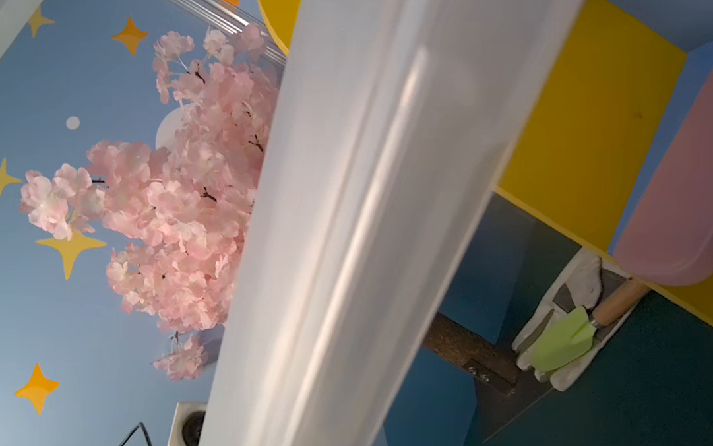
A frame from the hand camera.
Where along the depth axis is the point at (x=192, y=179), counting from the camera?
43.2cm, roughly.
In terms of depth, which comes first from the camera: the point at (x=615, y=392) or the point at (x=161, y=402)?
It's the point at (x=615, y=392).
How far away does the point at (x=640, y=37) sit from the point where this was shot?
Close to 46.5cm.
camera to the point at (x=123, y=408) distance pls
Estimated at 60.6cm.
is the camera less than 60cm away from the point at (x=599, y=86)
yes
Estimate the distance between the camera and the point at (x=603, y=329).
It's roughly 57.9cm from the lens.
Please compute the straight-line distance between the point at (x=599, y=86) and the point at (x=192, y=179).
38.7cm
